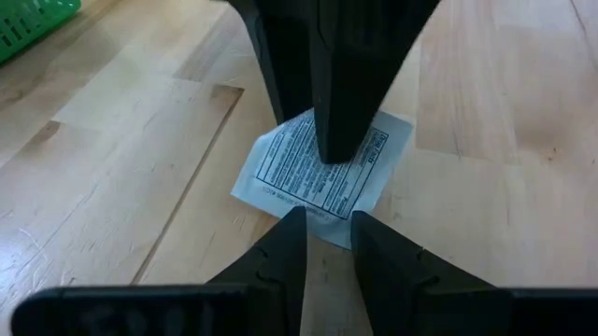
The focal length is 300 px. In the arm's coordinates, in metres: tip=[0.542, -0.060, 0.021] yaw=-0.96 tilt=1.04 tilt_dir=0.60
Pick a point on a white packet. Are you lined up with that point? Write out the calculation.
White packet: pixel (321, 167)
Going straight down, the gripper lands at: (329, 223)
Gap right in the image ≈ -0.003 m
Gap up in the image ≈ 0.013 m
Image right, in the arm's axes = (cos(yaw), sin(yaw)) = (cos(-0.96), sin(-0.96)) = (0.574, -0.819)
Image up, in the arm's axes = (-sin(yaw), cos(yaw)) = (0.819, 0.574)
Move = gap right × image right + gap up × image up = -0.003 × (0.574, -0.819) + 0.013 × (0.819, 0.574) = (0.009, 0.010) m
New position = tip + move = (0.542, -0.060) + (0.009, 0.010) = (0.551, -0.050) m
Distance to move = √(0.009² + 0.010²) = 0.013 m
Lined up (within 0.02 m)? 0.013 < 0.02, so yes
